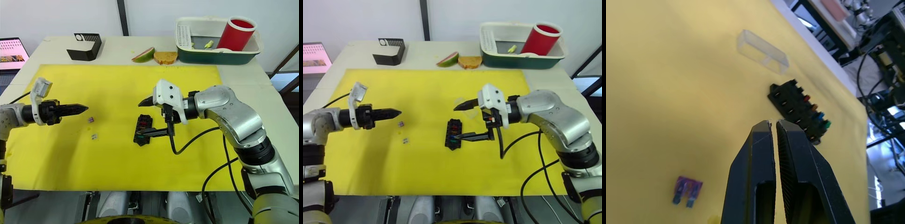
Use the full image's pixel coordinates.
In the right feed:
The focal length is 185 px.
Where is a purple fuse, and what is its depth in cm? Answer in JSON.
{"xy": [688, 190], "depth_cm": 13.1}
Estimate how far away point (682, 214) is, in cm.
12.6
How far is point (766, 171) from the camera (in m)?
0.06
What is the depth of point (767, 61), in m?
0.30
